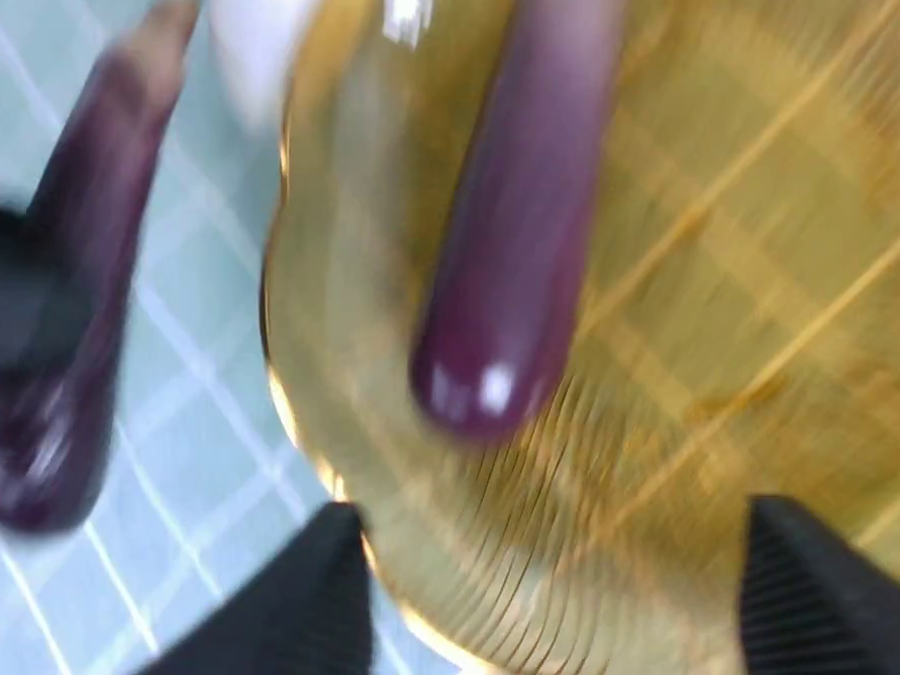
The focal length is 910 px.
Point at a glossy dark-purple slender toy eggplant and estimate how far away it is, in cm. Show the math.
Pixel: (491, 345)
Edges: (462, 170), (592, 206)
Size in pixels = √((592 − 462)² + (206 − 170)²) = 135 px
Physical size ≈ 3.7 cm
Distance from the camera = focal length × physical size / size in pixels = 910 × 3.7 / 135 = 24.9 cm
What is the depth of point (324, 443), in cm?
25.9
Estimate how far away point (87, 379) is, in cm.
25.0
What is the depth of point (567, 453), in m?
0.27
